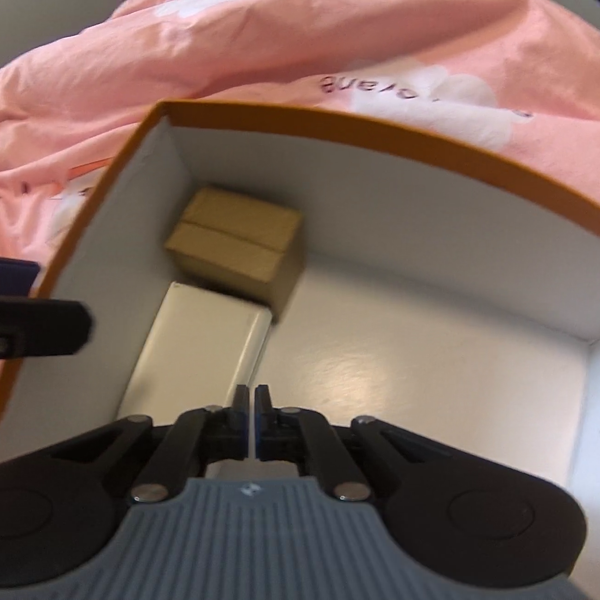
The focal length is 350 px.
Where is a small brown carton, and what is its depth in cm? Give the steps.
Pixel: (237, 242)
Edges: (219, 287), (262, 200)
Size in pixels = sqrt((262 - 219)**2 + (287 - 200)**2) = 97 px
Physical size ~ 5.1 cm
Distance = focal length * physical size / size in pixels = 350 * 5.1 / 97 = 18.4 cm
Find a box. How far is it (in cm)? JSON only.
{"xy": [458, 307], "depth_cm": 19.0}
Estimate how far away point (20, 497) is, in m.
0.047
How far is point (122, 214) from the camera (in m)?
0.140
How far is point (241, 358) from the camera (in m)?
0.178
